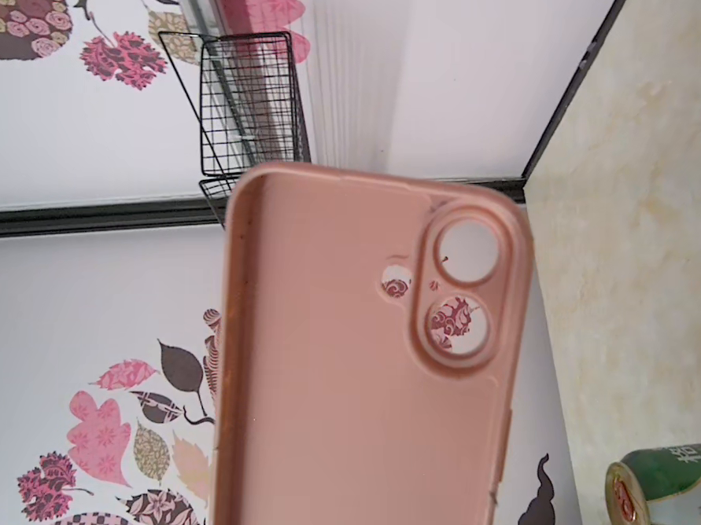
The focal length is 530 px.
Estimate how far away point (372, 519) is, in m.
0.14
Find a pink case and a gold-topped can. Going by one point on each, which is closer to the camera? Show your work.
Pink case: at (366, 422), depth ≈ 13.6 cm
Gold-topped can: at (696, 501), depth ≈ 31.4 cm
Depths: 13.6 < 31.4
Closer to the camera: pink case
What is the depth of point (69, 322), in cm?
82.1
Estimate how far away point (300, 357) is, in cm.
13.7
